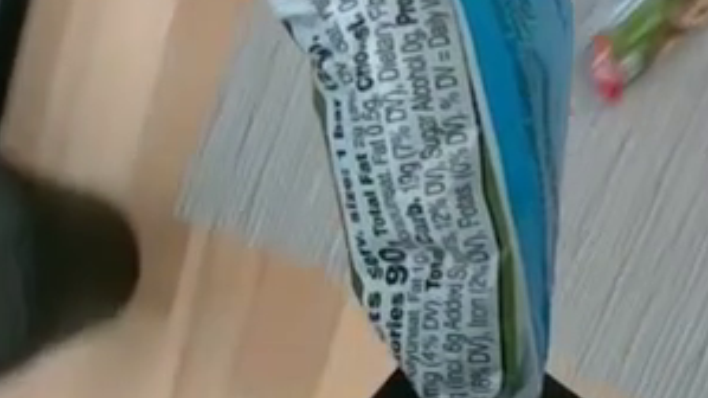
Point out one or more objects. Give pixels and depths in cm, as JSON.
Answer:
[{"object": "blue granola bar", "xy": [441, 169], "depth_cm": 7.9}]

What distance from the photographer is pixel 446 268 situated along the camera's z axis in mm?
79

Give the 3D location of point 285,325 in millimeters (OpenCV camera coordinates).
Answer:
(-35, 64, 384)

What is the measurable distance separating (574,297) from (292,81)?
172 millimetres

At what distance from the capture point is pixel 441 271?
0.079m

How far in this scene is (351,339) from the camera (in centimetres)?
37.3

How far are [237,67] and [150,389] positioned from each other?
0.582 feet

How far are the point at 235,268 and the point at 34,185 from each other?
10.5cm

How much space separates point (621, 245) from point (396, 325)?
278 millimetres

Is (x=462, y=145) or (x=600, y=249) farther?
(x=600, y=249)

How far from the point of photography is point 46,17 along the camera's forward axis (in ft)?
1.444

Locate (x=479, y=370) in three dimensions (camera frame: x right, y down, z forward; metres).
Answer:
(0.013, 0.018, 0.079)

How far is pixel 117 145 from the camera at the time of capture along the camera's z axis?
42.1 centimetres

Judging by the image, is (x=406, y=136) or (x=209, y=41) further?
(x=209, y=41)

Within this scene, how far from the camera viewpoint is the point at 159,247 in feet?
1.343

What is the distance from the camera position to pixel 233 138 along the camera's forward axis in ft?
1.308

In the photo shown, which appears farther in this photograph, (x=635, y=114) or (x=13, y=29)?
(x=13, y=29)

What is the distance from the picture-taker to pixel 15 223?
0.325 metres
